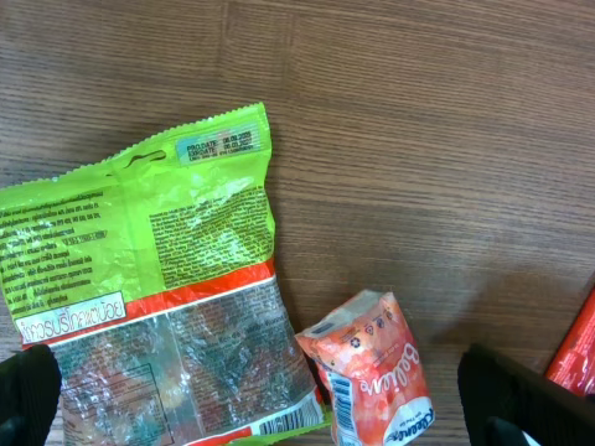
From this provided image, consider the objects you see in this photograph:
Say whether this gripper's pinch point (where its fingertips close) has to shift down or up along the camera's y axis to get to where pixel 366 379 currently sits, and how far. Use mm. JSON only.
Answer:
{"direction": "down", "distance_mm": 38}

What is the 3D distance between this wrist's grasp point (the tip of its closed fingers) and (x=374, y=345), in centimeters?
10.8

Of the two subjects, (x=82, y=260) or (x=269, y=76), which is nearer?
(x=82, y=260)

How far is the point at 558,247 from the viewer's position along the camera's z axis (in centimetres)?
27.2

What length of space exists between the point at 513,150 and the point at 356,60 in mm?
115

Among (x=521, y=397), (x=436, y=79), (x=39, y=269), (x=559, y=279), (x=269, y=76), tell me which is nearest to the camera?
(x=521, y=397)

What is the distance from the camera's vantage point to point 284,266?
0.740 feet

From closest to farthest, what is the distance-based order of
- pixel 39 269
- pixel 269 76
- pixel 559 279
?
pixel 39 269 < pixel 269 76 < pixel 559 279

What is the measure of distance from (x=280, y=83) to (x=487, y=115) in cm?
13.1

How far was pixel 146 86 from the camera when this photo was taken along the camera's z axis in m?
0.21

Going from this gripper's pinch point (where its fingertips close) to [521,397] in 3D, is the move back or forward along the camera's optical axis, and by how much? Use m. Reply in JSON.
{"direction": "back", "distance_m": 0.017}

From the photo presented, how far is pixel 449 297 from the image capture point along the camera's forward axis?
0.828 ft

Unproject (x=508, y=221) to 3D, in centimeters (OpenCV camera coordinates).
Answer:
(13.1, -0.1, 26.2)

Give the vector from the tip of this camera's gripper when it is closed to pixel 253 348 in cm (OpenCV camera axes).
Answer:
(-1.2, 2.6, 9.7)

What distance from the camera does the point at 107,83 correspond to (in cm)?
20.1

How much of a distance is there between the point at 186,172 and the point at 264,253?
5.4 centimetres

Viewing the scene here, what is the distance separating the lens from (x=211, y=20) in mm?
215

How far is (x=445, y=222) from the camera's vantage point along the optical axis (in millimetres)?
251

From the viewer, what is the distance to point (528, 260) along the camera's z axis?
266mm

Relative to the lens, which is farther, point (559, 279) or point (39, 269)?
point (559, 279)

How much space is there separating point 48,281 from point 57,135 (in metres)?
0.08

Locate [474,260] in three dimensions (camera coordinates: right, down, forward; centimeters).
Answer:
(10.8, 2.3, 25.6)

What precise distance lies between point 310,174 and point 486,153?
0.373 feet

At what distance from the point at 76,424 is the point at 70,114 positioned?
15.0 cm

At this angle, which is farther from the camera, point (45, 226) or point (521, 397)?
point (45, 226)

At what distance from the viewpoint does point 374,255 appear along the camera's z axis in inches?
9.42

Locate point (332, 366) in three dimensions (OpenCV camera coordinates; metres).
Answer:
(0.016, 0.067, 0.189)
